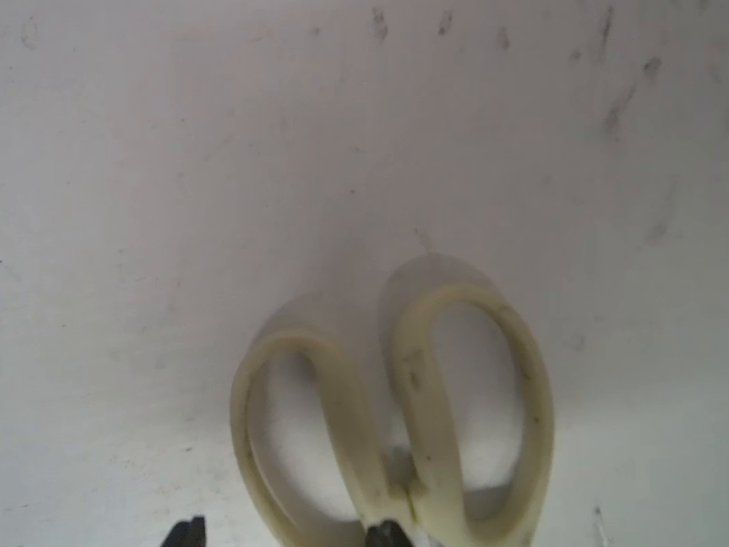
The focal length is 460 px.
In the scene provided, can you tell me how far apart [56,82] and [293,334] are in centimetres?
9.4

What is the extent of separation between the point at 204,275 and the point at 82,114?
55mm

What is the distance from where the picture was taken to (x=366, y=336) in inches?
5.03

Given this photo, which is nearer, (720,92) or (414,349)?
(414,349)

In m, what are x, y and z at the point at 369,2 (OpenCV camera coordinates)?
(0.000, -0.068, 0.128)

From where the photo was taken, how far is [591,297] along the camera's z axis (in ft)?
0.44

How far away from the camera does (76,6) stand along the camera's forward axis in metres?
0.12

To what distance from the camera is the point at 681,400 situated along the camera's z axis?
0.14 meters

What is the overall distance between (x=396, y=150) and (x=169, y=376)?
86mm

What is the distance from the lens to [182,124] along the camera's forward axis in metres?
0.12

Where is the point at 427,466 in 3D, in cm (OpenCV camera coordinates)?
(1.4, 4.5, 11.9)

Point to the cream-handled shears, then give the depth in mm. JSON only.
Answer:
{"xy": [433, 424], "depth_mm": 119}

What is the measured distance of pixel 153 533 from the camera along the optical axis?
0.12 meters

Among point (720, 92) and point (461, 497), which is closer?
point (461, 497)

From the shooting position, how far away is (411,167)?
130 mm

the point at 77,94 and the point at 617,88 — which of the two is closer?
the point at 77,94

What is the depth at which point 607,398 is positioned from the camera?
0.442 ft
